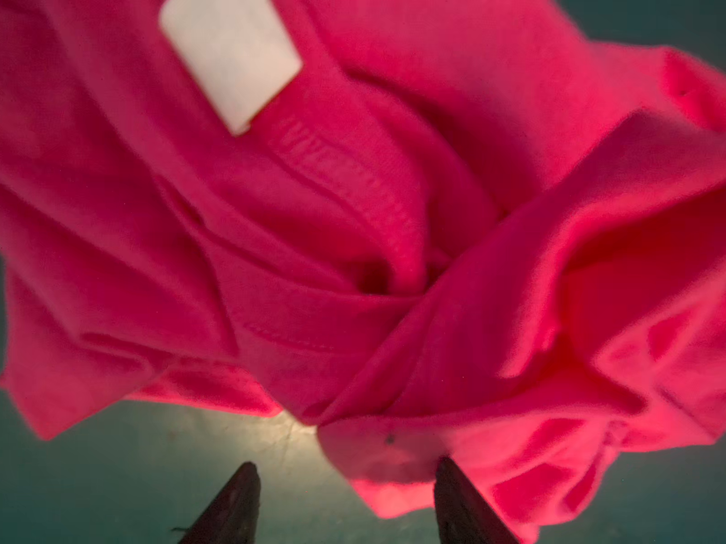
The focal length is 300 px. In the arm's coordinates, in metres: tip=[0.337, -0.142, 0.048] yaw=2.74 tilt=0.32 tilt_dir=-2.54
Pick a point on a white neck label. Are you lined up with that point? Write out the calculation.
White neck label: pixel (231, 61)
Spot straight below the gripper: (342, 471)
Offset right in the image ≈ -0.026 m
Offset up in the image ≈ 0.104 m
Image right, in the arm's axes = (cos(yaw), sin(yaw)) = (cos(2.74), sin(2.74)) = (-0.920, 0.391)
Image up, in the arm's axes = (-sin(yaw), cos(yaw)) = (-0.391, -0.920)
Move = offset right × image right + offset up × image up = -0.026 × (-0.920, 0.391) + 0.104 × (-0.391, -0.920) = (-0.017, -0.106) m
Target = tip + move = (0.337, -0.142) + (-0.017, -0.106) = (0.320, -0.248) m
Distance to move = √((-0.017)² + (-0.106)²) = 0.107 m
Lined up (within 0.02 m)? 0.107 ≥ 0.02, so no
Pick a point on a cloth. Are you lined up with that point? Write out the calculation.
Cloth: pixel (386, 452)
Spot straight below the gripper: (342, 471)
Offset right in the image ≈ 0.011 m
Offset up in the image ≈ 0.011 m
Image right, in the arm's axes = (cos(yaw), sin(yaw)) = (cos(2.74), sin(2.74)) = (-0.920, 0.391)
Image up, in the arm's axes = (-sin(yaw), cos(yaw)) = (-0.391, -0.920)
Move = offset right × image right + offset up × image up = 0.011 × (-0.920, 0.391) + 0.011 × (-0.391, -0.920) = (-0.014, -0.006) m
Target = tip + move = (0.337, -0.142) + (-0.014, -0.006) = (0.323, -0.148) m
Distance to move = √((-0.014)² + (-0.006)²) = 0.015 m
Lined up (within 0.02 m)? 0.015 < 0.02, so yes
